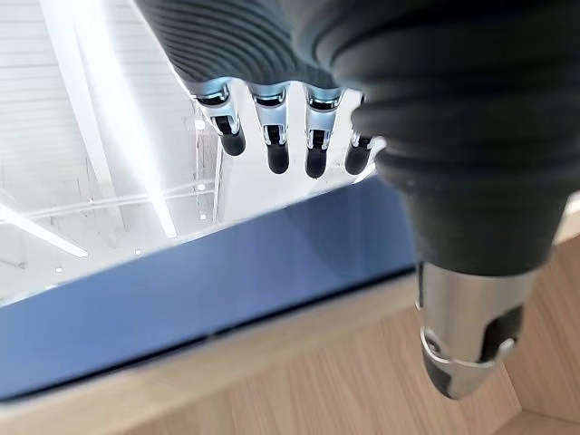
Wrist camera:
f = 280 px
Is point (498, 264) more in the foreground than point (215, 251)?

yep

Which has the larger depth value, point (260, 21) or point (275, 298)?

point (275, 298)

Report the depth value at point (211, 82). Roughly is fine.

approximately 94 mm

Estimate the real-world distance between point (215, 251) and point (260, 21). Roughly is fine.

approximately 78 mm

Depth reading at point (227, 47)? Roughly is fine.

approximately 74 mm

